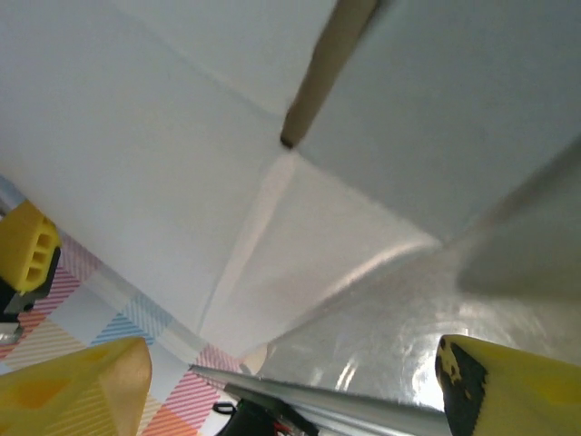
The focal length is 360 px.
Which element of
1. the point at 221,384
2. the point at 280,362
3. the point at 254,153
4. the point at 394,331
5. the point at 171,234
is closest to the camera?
the point at 254,153

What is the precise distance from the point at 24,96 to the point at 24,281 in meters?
0.143

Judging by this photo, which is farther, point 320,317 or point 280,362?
point 280,362

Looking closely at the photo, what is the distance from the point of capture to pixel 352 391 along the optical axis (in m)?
0.194

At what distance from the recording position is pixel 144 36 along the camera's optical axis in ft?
0.266

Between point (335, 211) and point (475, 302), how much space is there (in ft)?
0.130

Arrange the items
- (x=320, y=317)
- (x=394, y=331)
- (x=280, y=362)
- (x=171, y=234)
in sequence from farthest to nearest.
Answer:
1. (x=280, y=362)
2. (x=171, y=234)
3. (x=320, y=317)
4. (x=394, y=331)

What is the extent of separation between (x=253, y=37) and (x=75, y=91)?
8.5 cm

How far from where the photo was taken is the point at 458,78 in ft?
0.166

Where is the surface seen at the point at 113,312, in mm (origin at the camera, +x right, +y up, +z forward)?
(-330, -176, 674)

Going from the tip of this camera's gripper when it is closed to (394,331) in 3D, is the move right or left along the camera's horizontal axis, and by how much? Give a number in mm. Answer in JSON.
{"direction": "right", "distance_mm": 34}

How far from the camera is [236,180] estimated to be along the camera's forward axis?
0.339ft

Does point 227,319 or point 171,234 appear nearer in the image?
point 171,234

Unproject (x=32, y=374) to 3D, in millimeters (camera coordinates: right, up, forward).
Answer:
(-52, -32, 72)

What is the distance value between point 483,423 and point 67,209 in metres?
0.265

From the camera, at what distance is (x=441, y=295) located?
89 mm

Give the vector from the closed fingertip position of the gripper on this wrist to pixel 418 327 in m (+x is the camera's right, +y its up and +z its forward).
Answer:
(0.038, 0.002, 0.014)

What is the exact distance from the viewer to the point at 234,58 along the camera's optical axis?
0.071 metres

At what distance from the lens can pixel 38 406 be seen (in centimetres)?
6.2

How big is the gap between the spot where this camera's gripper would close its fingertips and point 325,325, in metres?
0.056

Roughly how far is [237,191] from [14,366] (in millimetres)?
696

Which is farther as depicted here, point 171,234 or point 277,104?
point 171,234

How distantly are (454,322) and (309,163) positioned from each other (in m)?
0.058

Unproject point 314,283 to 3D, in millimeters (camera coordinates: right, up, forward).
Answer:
(10, -22, 124)

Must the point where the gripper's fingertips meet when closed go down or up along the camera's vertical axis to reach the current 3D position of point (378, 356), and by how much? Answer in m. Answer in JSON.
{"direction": "down", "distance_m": 0.019}

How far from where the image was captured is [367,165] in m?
0.072

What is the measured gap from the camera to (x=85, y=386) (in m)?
0.067
